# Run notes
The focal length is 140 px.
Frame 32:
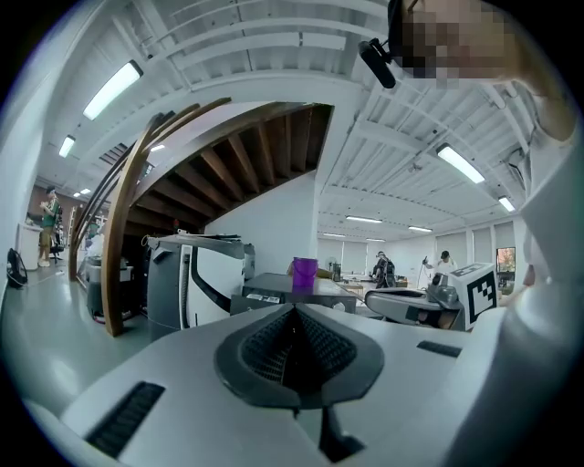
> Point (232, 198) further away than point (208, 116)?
Yes.
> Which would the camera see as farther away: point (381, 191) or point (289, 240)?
Point (381, 191).
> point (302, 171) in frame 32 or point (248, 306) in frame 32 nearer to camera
Point (248, 306) in frame 32.
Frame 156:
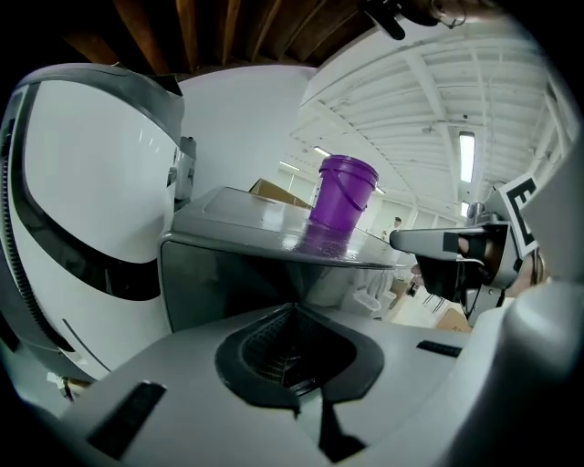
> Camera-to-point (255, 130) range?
1.14 m.
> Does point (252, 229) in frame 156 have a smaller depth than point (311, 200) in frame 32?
Yes.
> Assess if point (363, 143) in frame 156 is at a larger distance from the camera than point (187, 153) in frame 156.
Yes.
